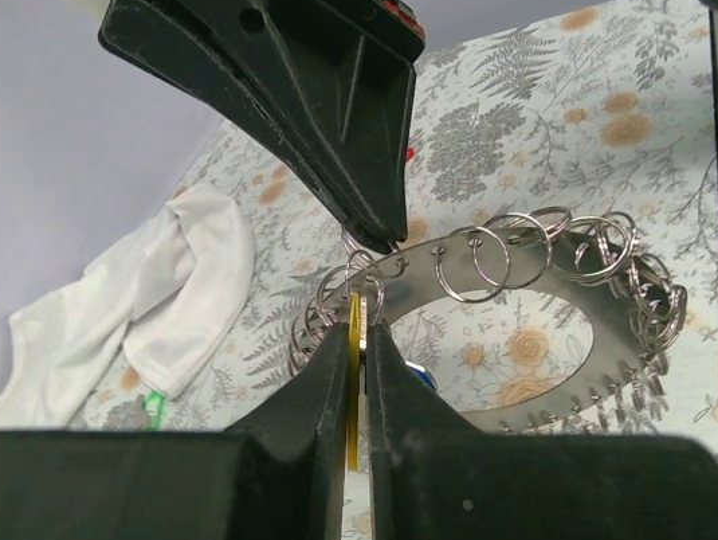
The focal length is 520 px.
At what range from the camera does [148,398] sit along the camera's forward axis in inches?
20.34

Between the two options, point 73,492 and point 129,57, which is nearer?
point 73,492

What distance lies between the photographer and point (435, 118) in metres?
0.59

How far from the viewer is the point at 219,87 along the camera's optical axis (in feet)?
0.56

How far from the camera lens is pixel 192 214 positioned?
1.976 ft

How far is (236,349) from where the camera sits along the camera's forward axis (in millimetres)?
500

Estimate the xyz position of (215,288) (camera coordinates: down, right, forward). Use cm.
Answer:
(1.9, -15.2, 55.5)

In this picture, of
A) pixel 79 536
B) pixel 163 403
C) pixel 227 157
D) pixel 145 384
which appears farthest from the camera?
pixel 227 157

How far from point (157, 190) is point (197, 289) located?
0.34m

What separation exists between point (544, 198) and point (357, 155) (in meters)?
0.31

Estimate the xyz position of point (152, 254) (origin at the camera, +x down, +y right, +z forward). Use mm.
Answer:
(-17, -227, 576)

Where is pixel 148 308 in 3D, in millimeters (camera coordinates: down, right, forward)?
(43, -238, 594)

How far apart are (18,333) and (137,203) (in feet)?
0.83

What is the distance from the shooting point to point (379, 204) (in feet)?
0.53

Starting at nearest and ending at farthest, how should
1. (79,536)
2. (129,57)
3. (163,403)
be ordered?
(79,536) < (129,57) < (163,403)

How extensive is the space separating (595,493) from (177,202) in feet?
2.01

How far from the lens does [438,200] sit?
498mm

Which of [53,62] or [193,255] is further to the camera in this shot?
[53,62]

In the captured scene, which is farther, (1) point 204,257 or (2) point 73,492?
(1) point 204,257

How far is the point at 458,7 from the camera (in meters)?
0.71

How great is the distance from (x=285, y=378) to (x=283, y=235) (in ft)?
0.63

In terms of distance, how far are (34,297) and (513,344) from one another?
2.008 ft

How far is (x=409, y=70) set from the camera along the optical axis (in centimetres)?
19.4
